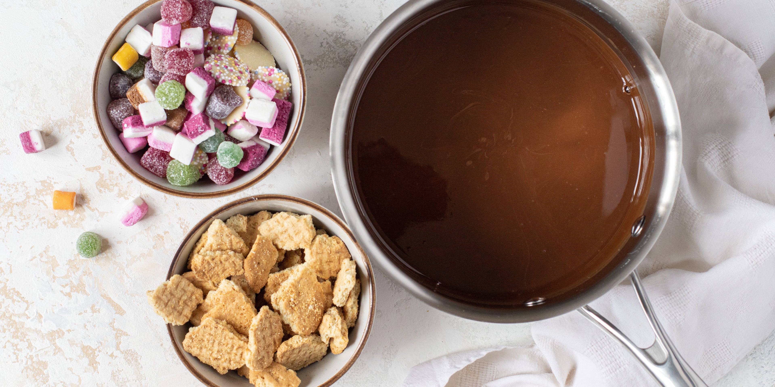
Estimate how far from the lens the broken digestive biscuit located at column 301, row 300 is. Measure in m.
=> 0.338 m
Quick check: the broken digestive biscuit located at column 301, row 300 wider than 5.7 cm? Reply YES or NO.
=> NO
